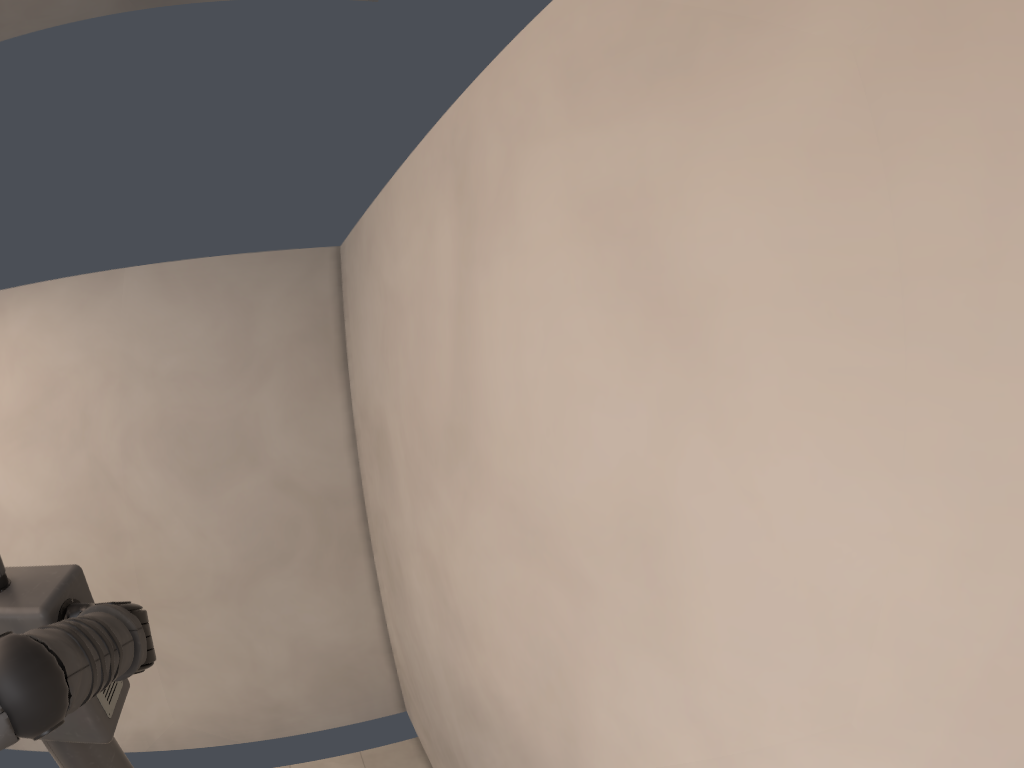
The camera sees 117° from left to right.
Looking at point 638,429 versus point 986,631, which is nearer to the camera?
point 986,631

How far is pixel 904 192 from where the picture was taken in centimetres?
13.6

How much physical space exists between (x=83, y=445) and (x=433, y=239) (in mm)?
1478

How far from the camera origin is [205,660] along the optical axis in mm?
1436

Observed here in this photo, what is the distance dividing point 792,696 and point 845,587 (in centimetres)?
7.7

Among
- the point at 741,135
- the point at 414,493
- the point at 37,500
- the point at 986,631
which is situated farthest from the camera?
the point at 37,500

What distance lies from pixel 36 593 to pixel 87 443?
1.007 metres

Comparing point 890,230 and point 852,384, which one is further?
point 852,384

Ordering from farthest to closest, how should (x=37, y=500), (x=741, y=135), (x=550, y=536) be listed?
(x=37, y=500) > (x=550, y=536) > (x=741, y=135)

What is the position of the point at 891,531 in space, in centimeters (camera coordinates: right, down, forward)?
(15.4, 6.0, 15.6)

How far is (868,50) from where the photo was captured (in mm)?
131

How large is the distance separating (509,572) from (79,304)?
1.590m

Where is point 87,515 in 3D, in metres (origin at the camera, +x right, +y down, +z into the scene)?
(-1.438, 0.445, 1.225)

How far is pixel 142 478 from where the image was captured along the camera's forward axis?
131.6cm

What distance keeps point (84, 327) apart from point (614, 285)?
1681 millimetres

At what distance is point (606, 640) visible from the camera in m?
0.360

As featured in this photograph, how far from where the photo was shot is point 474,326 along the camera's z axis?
0.534 m

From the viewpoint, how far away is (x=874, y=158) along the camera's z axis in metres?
0.144

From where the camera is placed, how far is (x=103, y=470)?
4.098 ft

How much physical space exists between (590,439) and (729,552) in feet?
0.456

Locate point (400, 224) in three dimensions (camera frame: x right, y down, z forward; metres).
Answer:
(-0.184, -0.263, 0.783)

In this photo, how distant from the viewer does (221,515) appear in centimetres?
144.9

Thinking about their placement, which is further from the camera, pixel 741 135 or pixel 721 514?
pixel 721 514
